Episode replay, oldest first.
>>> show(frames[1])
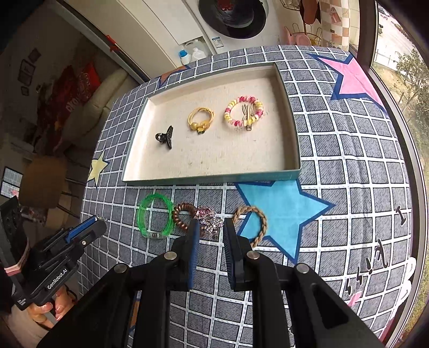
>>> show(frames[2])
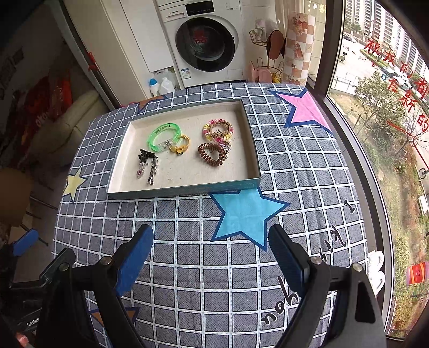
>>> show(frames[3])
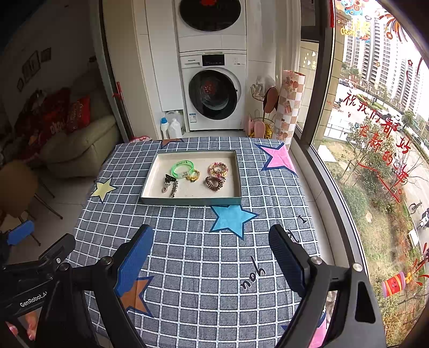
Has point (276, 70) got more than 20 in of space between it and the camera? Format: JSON {"value": true}
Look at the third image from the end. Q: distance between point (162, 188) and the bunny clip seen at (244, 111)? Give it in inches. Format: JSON {"value_in": 7.3}
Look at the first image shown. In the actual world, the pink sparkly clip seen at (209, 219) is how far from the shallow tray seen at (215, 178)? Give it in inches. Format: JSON {"value_in": 3.5}
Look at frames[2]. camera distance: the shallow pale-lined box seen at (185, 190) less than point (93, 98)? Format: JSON {"value": true}
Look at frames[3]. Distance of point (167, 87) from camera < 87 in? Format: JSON {"value": true}
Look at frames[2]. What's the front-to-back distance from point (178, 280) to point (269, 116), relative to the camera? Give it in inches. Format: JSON {"value_in": 4.8}
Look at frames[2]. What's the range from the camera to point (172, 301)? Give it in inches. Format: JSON {"value_in": 8.2}
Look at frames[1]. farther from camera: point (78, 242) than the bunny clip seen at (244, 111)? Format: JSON {"value": false}
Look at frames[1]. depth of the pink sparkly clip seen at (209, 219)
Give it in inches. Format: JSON {"value_in": 5.1}
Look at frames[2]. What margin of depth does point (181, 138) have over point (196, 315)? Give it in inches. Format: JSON {"value_in": 6.0}
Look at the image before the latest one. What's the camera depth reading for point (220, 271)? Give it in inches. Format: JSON {"value_in": 8.7}
